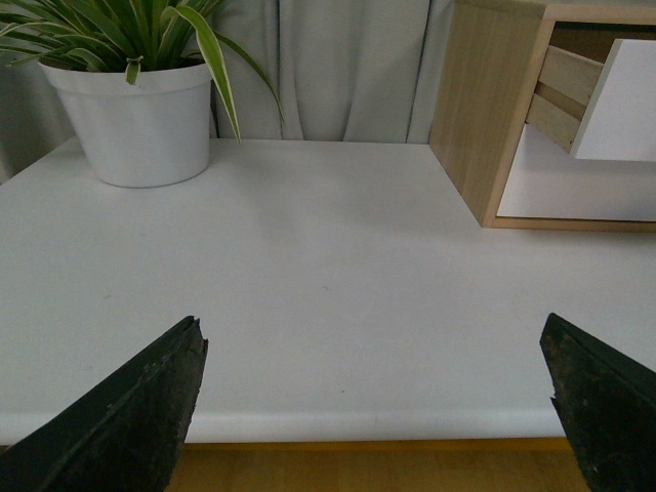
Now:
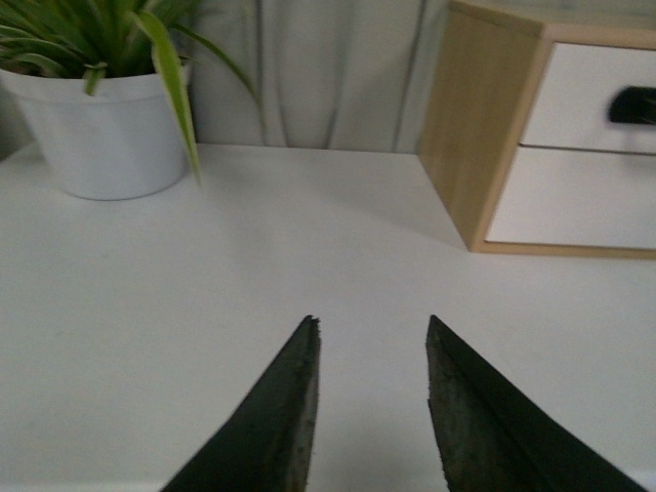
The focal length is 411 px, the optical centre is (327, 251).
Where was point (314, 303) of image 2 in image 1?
[336, 272]
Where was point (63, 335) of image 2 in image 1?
[110, 299]
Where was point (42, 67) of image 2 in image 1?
[86, 61]
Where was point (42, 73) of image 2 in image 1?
[86, 67]
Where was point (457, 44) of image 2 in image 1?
[465, 35]
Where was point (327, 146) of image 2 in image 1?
[343, 138]
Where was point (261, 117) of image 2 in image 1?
[280, 111]
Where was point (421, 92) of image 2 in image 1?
[432, 84]
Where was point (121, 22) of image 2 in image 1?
[155, 20]
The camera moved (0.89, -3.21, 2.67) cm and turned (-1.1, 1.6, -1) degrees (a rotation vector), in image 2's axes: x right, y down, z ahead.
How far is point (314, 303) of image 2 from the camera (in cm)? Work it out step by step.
In image 1: (336, 272)
Lens distortion: small
With the camera's turn undone = (336, 272) rotated by (1.1, -1.6, 1) degrees = (324, 264)
Shift in y = 264 - 303 = -39 px
Pixels from centre = 264 - 251 = 13 px
Depth = (focal length * move down - pixels from centre * move ahead) / shift = (411 * (-3.21) - 13 * 2.67) / (-39) = (-1319.31 - 34.71) / (-39) = -1354.02 / (-39) = 34.7 cm
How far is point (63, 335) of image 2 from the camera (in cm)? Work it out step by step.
In image 1: (110, 299)
Lens distortion: small
With the camera's turn undone = (110, 299) rotated by (1.1, -1.6, 1) degrees = (95, 288)
Shift in y = 288 - 335 = -47 px
Pixels from centre = 288 - 251 = 37 px
Depth = (focal length * move down - pixels from centre * move ahead) / shift = (411 * (-3.21) - 37 * 2.67) / (-47) = (-1319.31 - 98.79) / (-47) = -1418.1 / (-47) = 30.2 cm
